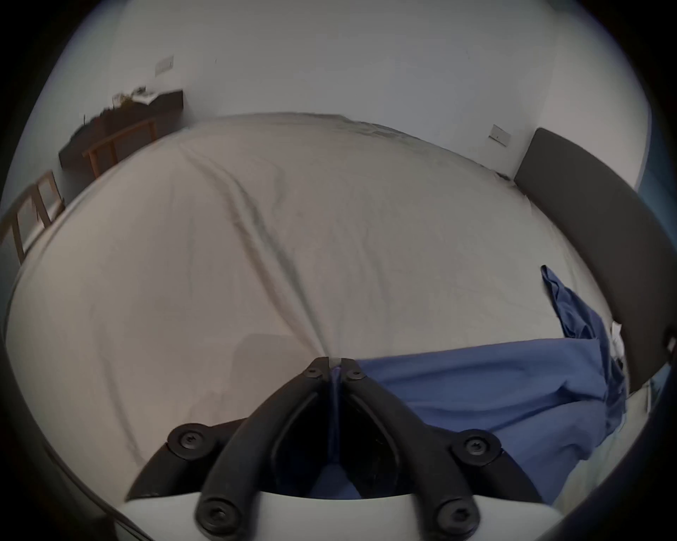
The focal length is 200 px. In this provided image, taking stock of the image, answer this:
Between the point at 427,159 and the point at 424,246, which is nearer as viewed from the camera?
the point at 424,246

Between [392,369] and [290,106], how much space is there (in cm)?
125.1

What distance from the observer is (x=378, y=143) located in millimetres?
551

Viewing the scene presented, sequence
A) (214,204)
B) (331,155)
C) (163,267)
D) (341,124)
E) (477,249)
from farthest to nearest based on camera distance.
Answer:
(341,124), (331,155), (477,249), (214,204), (163,267)

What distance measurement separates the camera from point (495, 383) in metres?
0.113

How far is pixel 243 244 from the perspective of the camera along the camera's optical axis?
0.546 ft

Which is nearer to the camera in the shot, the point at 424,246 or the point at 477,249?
the point at 424,246

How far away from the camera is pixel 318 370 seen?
0.296 feet

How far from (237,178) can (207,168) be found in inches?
3.60

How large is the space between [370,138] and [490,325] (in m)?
0.669

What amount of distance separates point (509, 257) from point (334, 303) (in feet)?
0.986

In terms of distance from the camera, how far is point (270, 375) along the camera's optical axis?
0.337ft

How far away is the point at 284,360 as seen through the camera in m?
0.111

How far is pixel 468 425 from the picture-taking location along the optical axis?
93mm

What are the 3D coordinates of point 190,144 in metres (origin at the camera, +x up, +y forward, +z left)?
(0.358, 0.387, 0.417)

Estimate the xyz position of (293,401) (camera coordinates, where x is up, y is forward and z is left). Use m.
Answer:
(-0.049, 0.064, 0.017)

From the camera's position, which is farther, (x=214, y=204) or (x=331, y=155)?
(x=331, y=155)

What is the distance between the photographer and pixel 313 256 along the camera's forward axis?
17.2 cm

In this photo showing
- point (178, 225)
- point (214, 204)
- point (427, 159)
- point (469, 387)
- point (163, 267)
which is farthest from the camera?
point (427, 159)

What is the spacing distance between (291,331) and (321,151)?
15.54 inches

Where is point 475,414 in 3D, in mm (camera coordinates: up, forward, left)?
(-104, 98, -99)

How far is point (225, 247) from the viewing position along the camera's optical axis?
16.2 cm

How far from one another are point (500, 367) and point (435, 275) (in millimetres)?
108
